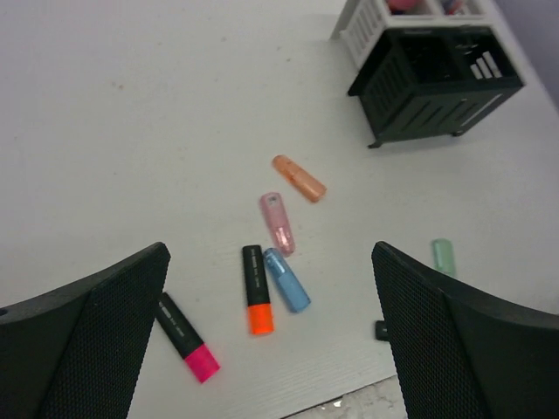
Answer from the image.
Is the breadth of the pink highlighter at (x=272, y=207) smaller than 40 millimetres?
yep
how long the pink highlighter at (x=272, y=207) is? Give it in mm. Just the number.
85
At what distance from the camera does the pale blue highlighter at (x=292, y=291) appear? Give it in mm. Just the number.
411
